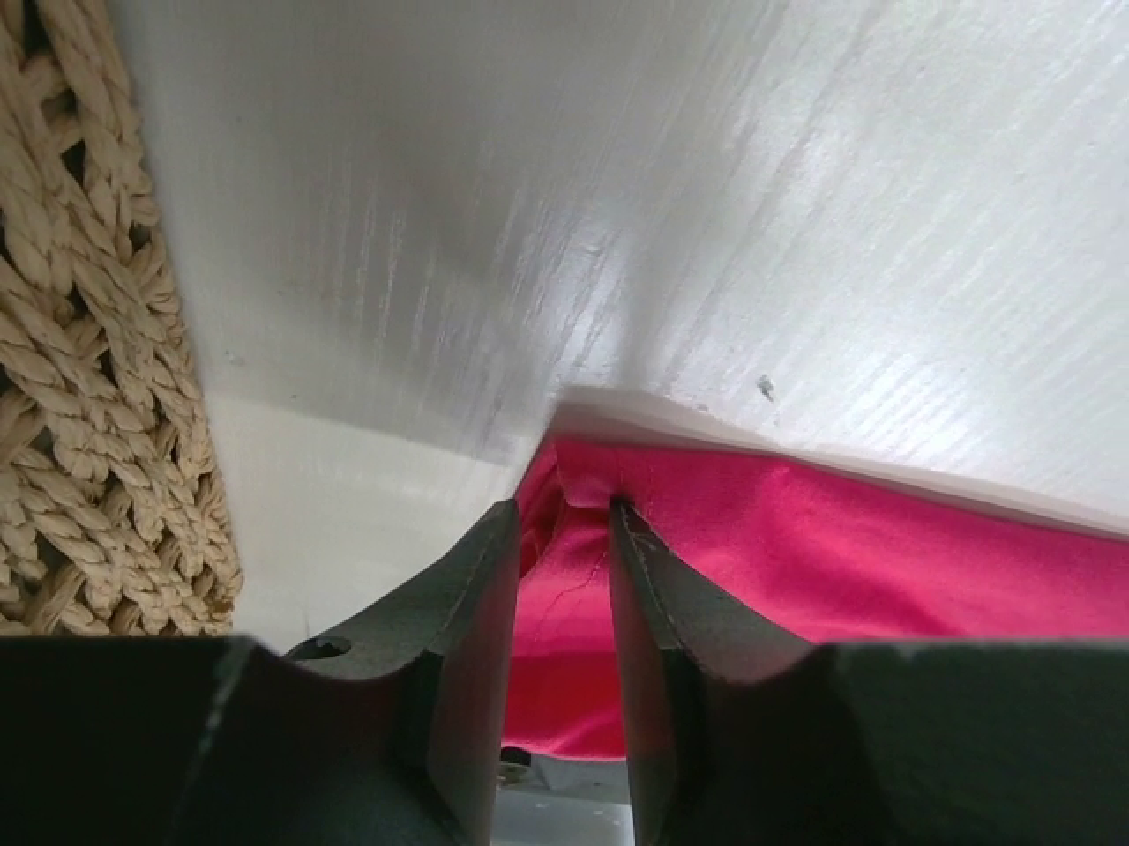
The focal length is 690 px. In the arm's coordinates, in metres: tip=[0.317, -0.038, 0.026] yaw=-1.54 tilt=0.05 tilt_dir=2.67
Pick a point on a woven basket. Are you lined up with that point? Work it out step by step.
Woven basket: pixel (115, 533)
Spot straight below the gripper: (561, 498)
Error right in the picture: about -0.073 m
Error up in the picture: about 0.029 m (measured in the arm's xy plane; from this camera angle, the point appears below the landing spot)
Picture right, in the arm's axes = (cos(yaw), sin(yaw)) = (cos(-1.54), sin(-1.54)) = (0.031, -1.000)
Picture up, in the arm's axes = (-sin(yaw), cos(yaw)) = (1.000, 0.031)
Move = error right * picture right + error up * picture up = -0.073 * (0.031, -1.000) + 0.029 * (1.000, 0.031) = (0.027, 0.074) m
New position = tip + move = (0.317, -0.038) + (0.027, 0.074) = (0.344, 0.036) m
Length of the move = sqrt(0.027^2 + 0.074^2) = 0.079 m
Lined up (within 0.02 m)? 0.079 >= 0.02, so no
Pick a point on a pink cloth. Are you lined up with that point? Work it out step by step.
Pink cloth: pixel (837, 556)
Spot straight below the gripper: (561, 498)
Error right in the picture: about 0.065 m
Error up in the picture: about -0.020 m
Picture right, in the arm's axes = (cos(yaw), sin(yaw)) = (cos(-1.54), sin(-1.54)) = (0.031, -1.000)
Picture up, in the arm's axes = (-sin(yaw), cos(yaw)) = (1.000, 0.031)
Move = error right * picture right + error up * picture up = 0.065 * (0.031, -1.000) + (-0.020) * (1.000, 0.031) = (-0.018, -0.066) m
New position = tip + move = (0.317, -0.038) + (-0.018, -0.066) = (0.299, -0.104) m
Length of the move = sqrt((-0.018)^2 + (-0.066)^2) = 0.068 m
Lined up (within 0.02 m)? 0.068 >= 0.02, so no
